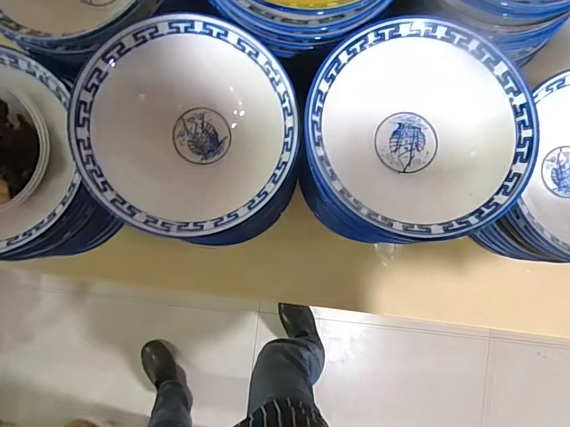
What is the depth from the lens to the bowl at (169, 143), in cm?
38.5
